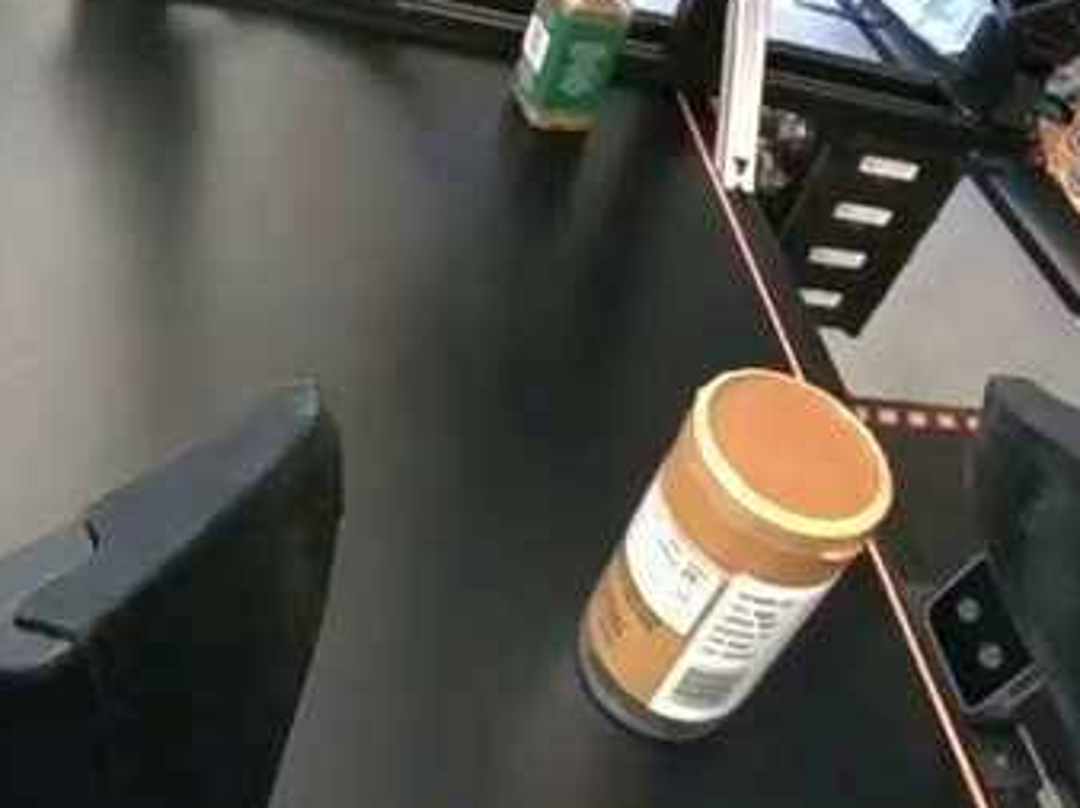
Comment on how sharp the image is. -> The image is soft and somewhat blurry, so the small text on the labels can't be read clearly.
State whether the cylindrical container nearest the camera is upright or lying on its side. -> It is standing upright on the table, though the camera's angle makes it look tilted.
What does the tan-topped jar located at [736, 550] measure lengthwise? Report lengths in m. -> Looks like 0.123 m.
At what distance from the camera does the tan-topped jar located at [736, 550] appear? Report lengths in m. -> I'd say 0.273 m.
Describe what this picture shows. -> An orange-brown cylindrical container with white labels stands on a dark tabletop between two black gripper fingers, with a green-labelled container farther back and a black drawer unit beyond the table.
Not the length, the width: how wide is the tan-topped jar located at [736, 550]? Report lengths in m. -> Just about 0.056 m.
